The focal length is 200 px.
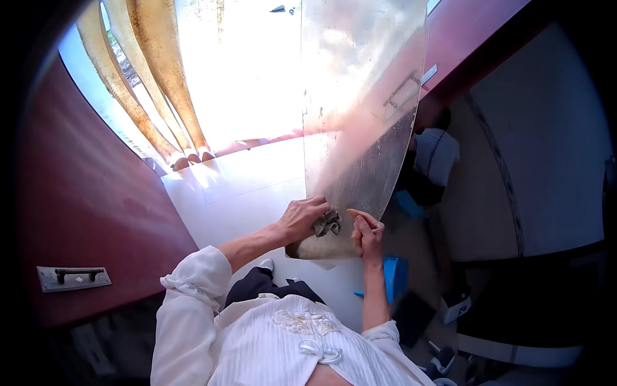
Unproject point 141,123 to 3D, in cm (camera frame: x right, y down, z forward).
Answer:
(-102.3, -47.5, 73.6)

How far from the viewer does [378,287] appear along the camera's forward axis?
16.26 inches

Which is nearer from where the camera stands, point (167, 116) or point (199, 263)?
point (199, 263)

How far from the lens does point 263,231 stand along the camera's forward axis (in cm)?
39.0

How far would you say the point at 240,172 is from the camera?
1.464 meters

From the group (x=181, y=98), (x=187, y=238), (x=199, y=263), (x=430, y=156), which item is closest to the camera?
(x=199, y=263)

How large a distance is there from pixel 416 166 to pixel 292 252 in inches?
45.73

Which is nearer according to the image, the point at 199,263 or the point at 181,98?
the point at 199,263

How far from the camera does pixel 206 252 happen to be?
29.6cm

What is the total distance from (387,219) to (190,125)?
65.25 inches

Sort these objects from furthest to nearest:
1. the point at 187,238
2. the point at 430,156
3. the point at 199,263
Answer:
1. the point at 430,156
2. the point at 187,238
3. the point at 199,263

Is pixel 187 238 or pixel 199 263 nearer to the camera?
pixel 199 263

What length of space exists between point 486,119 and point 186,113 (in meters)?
2.069

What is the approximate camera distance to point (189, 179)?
1431mm

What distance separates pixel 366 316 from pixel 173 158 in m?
1.650

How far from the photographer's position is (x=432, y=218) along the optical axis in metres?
1.521

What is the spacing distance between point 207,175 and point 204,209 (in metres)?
0.320

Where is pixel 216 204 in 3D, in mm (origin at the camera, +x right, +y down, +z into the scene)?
(-760, -2, 1365)

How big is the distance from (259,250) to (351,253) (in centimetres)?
21.8

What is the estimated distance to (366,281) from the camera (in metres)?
0.429

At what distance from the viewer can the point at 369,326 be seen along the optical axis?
0.377 m

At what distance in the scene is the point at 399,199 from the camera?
1373mm

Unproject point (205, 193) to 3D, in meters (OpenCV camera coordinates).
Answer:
(-0.862, -0.087, 1.362)
